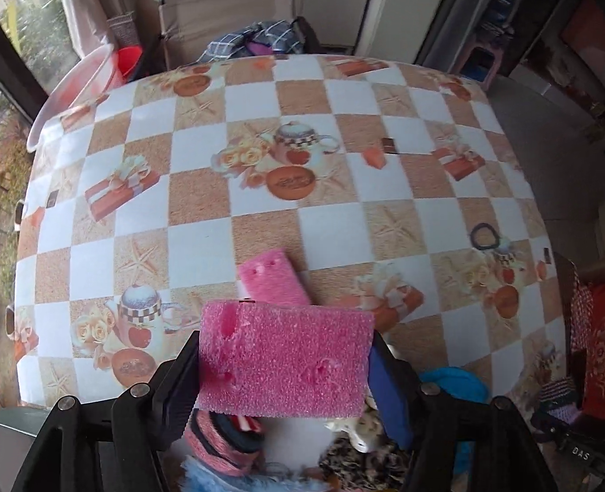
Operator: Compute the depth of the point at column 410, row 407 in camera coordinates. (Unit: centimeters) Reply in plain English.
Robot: Roughly 6.6 cm from the viewpoint.
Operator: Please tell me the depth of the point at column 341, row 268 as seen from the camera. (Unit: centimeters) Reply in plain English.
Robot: Around 25.5 cm.
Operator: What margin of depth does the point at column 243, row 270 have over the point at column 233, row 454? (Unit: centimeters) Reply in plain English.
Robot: About 7.8 cm further away.
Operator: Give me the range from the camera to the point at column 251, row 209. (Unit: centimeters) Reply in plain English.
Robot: Looks like 26.4 cm.
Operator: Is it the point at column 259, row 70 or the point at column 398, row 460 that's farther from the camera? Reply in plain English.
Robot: Farther: the point at column 259, row 70
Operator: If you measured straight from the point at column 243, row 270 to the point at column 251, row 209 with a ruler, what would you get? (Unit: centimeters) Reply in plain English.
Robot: ~6.8 cm
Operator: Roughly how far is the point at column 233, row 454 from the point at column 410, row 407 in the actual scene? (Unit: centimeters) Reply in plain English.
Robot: Estimated: 15.2 cm.
